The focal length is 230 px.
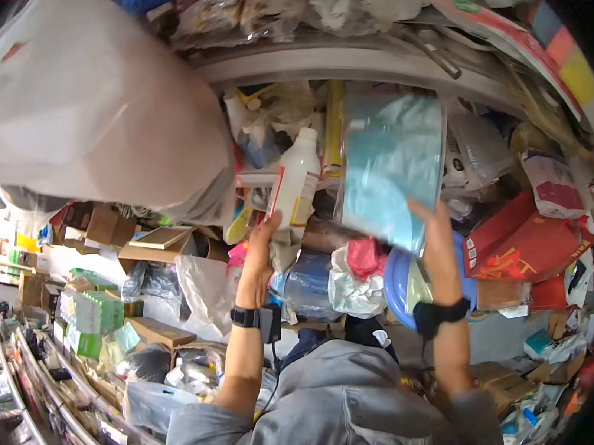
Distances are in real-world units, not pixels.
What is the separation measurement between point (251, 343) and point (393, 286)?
0.464 metres

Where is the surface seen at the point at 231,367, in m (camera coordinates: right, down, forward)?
(-0.113, 0.258, 0.334)

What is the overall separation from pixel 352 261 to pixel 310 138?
52.4 cm

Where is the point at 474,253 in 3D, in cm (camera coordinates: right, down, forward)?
(55.4, 9.0, 54.8)

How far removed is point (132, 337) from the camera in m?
1.184

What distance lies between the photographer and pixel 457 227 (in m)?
0.677

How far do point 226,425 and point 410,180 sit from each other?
41.3 cm

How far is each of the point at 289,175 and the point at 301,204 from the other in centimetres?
5.0

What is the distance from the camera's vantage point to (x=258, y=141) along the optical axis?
470mm

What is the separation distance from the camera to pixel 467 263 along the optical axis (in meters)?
0.549

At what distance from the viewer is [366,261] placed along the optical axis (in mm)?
746

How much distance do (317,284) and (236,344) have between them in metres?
0.627

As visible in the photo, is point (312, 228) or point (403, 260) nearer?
point (403, 260)

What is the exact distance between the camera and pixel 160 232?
103.0 centimetres

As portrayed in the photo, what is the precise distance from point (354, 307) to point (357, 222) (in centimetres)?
53.4

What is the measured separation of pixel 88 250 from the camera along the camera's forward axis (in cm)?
158.6

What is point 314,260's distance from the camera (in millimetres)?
1028

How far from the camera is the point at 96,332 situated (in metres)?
1.017

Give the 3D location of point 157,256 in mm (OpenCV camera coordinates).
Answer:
(-594, 143, 838)
